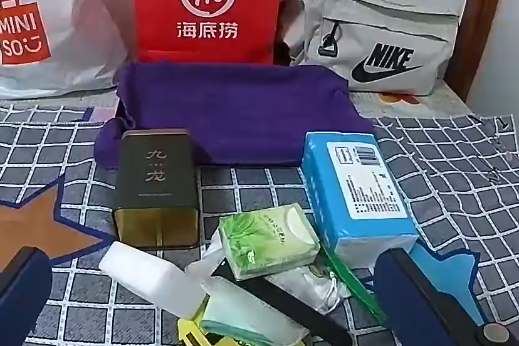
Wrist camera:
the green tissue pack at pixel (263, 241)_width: 5.4 cm
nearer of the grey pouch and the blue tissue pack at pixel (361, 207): the blue tissue pack
